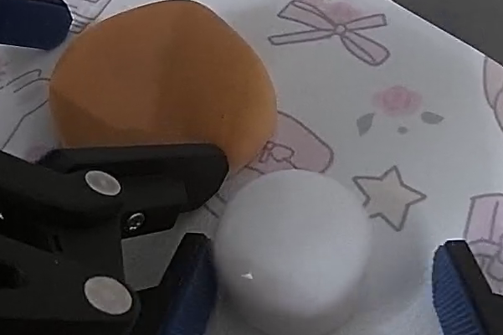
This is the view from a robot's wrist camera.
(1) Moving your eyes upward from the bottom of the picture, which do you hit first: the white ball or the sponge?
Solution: the white ball
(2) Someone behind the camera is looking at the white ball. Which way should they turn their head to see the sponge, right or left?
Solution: left
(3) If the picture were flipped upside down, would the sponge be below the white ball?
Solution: yes
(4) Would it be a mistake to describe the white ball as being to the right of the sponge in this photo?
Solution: no
